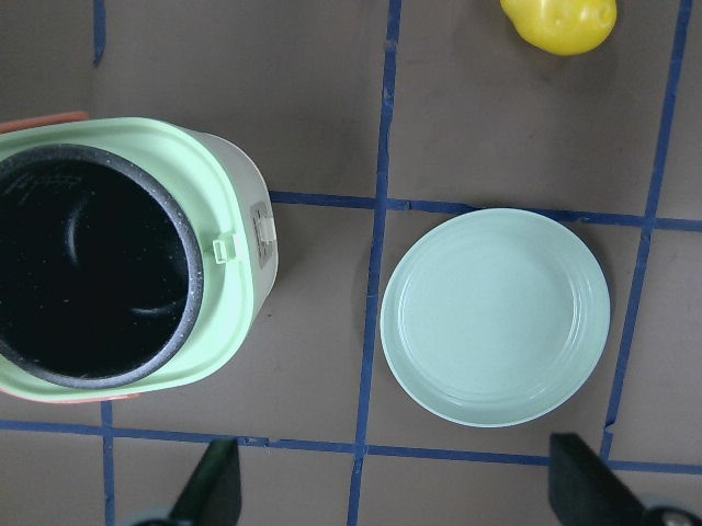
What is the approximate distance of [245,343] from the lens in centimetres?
47.6

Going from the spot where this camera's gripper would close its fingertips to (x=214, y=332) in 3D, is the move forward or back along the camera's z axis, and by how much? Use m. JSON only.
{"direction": "forward", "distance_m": 0.149}

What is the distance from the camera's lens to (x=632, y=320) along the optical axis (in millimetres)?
469

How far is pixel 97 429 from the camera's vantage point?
49.3 centimetres

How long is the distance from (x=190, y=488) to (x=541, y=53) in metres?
0.426

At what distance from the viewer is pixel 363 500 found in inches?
20.00

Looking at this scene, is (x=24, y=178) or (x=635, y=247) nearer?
(x=24, y=178)

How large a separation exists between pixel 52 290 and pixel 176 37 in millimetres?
227

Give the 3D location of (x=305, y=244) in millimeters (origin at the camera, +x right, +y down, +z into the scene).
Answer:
(-47, -13, 457)

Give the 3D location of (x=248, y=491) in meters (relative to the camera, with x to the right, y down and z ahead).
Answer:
(-0.109, 0.232, 0.507)

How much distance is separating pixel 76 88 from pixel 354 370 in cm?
35.0

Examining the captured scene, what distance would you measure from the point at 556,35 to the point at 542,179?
117 millimetres

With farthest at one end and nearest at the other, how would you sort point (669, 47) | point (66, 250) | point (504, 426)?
point (504, 426) → point (669, 47) → point (66, 250)

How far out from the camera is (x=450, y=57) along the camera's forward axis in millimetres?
425

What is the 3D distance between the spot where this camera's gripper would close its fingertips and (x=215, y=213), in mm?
183

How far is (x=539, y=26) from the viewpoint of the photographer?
1.260 feet

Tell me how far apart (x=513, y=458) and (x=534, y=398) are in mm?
72

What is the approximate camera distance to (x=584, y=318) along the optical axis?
1.498ft

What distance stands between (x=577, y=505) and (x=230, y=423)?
0.416m

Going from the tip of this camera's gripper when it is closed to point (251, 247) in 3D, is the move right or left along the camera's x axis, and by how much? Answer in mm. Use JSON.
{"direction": "left", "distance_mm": 75}

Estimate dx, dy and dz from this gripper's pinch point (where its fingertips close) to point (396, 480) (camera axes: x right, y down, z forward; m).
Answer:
(0.028, 0.160, 0.344)

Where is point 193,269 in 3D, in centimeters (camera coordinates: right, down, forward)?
(-9.2, 0.5, 28.4)

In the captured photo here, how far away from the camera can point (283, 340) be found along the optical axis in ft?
1.559

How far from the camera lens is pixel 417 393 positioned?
1.527ft

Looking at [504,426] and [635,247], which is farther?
[504,426]

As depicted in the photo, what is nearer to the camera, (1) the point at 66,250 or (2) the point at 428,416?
(1) the point at 66,250

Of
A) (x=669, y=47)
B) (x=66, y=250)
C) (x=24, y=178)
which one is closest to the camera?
(x=24, y=178)
